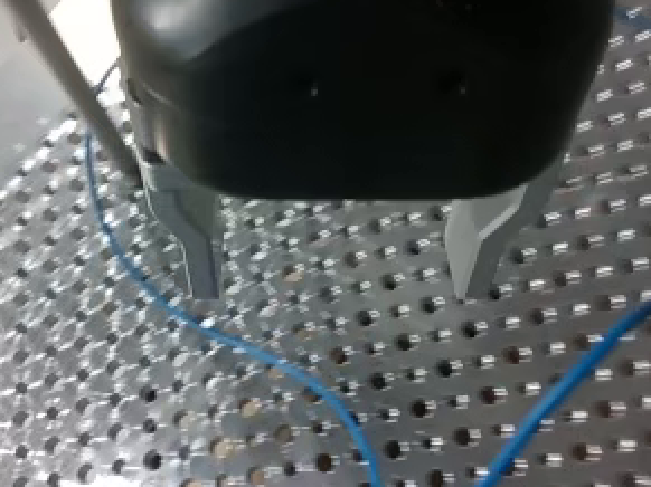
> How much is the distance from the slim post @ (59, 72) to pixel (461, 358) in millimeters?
~197 millimetres
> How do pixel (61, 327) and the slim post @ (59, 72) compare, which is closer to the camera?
the slim post @ (59, 72)
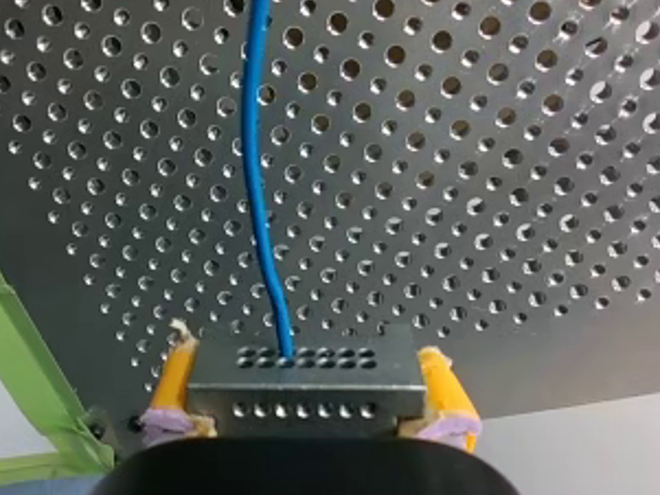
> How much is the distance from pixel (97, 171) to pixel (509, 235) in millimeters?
~207 millimetres
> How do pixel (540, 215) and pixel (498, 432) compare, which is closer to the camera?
pixel (540, 215)
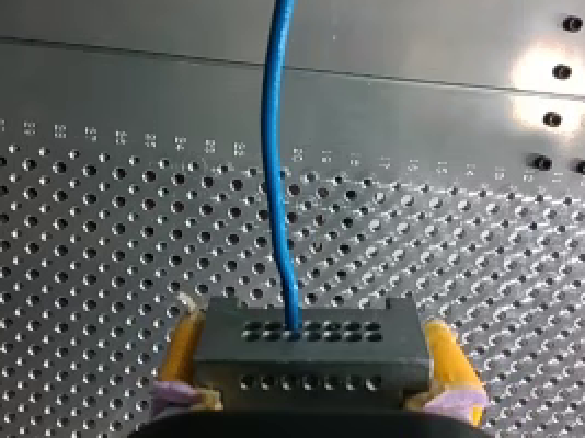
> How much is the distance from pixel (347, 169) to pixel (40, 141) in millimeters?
~207 millimetres
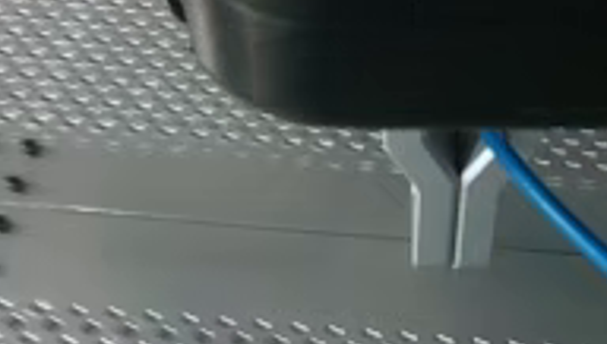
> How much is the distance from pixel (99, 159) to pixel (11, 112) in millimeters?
~72 millimetres
